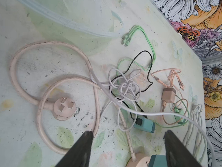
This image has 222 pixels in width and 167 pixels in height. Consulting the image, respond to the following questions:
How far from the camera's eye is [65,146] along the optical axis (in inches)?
9.62

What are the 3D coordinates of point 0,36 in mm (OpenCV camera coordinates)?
(-170, -71, 207)

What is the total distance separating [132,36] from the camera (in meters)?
0.368

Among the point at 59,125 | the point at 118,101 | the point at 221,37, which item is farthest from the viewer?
the point at 221,37

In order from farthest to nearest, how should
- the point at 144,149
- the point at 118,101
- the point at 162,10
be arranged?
the point at 162,10 > the point at 144,149 > the point at 118,101

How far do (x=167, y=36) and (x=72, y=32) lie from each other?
0.425 m

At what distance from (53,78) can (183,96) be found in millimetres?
524

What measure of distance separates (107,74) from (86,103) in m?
0.083

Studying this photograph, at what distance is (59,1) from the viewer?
10.12 inches

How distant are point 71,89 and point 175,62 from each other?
1.544ft

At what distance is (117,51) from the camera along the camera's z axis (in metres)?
0.330

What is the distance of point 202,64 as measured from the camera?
2.536 feet

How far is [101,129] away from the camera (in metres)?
0.284

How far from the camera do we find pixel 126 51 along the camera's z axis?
34.8cm

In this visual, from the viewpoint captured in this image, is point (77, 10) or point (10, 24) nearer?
point (10, 24)

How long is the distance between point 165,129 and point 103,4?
1.401ft

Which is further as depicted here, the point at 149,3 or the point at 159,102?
the point at 149,3

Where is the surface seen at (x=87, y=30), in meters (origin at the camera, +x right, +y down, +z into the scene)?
(-0.056, -0.119, 0.285)

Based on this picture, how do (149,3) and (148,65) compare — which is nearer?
(148,65)

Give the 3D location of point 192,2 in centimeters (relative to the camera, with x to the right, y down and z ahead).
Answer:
(35.5, -33.3, 43.6)

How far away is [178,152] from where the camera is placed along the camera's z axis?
70 millimetres

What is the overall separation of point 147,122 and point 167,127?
0.527 ft

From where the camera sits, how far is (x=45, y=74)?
0.235 meters
